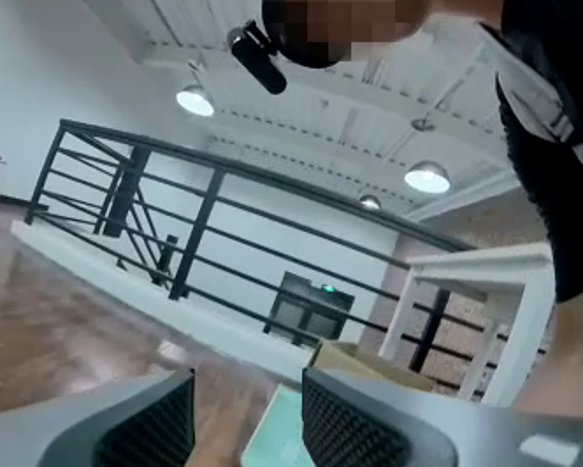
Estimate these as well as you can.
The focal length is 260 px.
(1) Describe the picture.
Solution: A tilted view past two gripper jaws shows a person leaning in at the top right, a white stool or small table, a cardboard box and a black railing in a room with ceiling lamps.
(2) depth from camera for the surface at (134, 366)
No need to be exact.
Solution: 0.75 m
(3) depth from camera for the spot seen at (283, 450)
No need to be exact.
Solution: 0.53 m
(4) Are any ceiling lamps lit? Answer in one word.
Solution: Yes
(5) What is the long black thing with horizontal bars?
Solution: It is a metal railing.
